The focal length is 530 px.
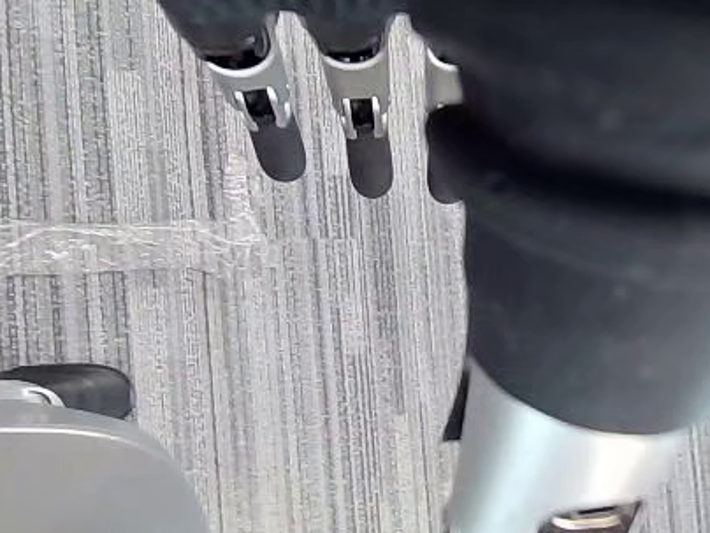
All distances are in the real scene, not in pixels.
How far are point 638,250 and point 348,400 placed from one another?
588 millimetres

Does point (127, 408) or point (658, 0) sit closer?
point (658, 0)

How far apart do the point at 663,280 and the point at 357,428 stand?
0.596 meters

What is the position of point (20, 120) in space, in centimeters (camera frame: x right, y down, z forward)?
(-30.2, -13.3, 54.5)

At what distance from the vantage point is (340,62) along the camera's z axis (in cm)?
14.7

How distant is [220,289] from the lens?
578 mm

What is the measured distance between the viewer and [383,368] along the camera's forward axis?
629mm

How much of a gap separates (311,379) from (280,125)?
1.506ft

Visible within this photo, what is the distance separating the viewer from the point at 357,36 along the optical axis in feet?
0.361

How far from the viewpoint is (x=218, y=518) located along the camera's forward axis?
55.8 centimetres

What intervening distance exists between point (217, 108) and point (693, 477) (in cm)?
89.9

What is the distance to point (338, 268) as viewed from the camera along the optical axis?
2.028 feet

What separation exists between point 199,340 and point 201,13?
51.2 centimetres

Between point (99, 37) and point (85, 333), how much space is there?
28.5cm

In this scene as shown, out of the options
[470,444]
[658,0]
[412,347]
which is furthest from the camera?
[412,347]

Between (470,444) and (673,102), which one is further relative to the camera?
(470,444)

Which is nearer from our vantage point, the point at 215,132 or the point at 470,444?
the point at 470,444

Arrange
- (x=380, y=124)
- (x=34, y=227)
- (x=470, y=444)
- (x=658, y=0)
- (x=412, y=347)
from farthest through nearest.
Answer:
(x=412, y=347) → (x=34, y=227) → (x=380, y=124) → (x=470, y=444) → (x=658, y=0)

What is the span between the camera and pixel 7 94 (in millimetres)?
545

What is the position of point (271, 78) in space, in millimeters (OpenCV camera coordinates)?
(-21, -50, 147)

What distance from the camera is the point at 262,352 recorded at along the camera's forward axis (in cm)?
58.6

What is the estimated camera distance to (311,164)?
617 millimetres

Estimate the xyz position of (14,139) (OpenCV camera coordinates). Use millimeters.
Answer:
(-305, -114, 542)
